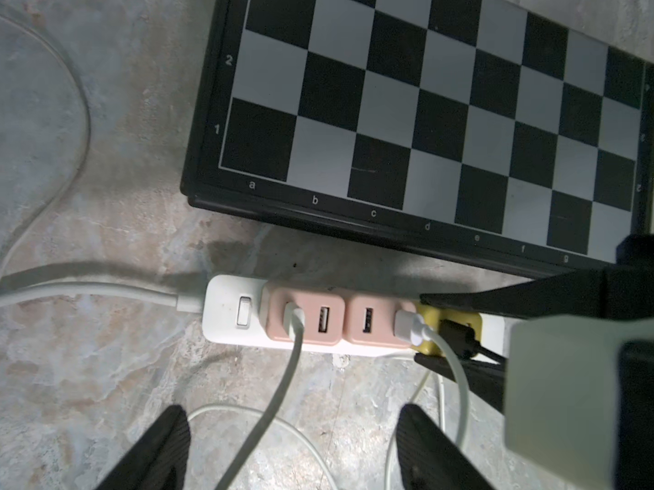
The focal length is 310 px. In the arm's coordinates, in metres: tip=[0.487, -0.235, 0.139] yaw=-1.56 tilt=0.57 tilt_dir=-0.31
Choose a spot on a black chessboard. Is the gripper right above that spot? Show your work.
Black chessboard: at (428, 101)
Where the gripper would land: (263, 350)
Offset right in the picture ~ 0.114 m
Offset up in the picture ~ 0.150 m
Picture right, in the arm's axes = (cos(yaw), sin(yaw)) = (cos(-1.56), sin(-1.56)) = (0.011, -1.000)
Picture up, in the arm's axes = (-sin(yaw), cos(yaw)) = (1.000, 0.011)
Move = offset right * picture right + offset up * picture up = 0.114 * (0.011, -1.000) + 0.150 * (1.000, 0.011) = (0.151, -0.112) m
Target = tip + move = (0.487, -0.235) + (0.151, -0.112) = (0.638, -0.347) m
Length of the move = sqrt(0.151**2 + (-0.112)**2) = 0.188 m
Lined up (within 0.02 m)? 0.188 >= 0.02, so no
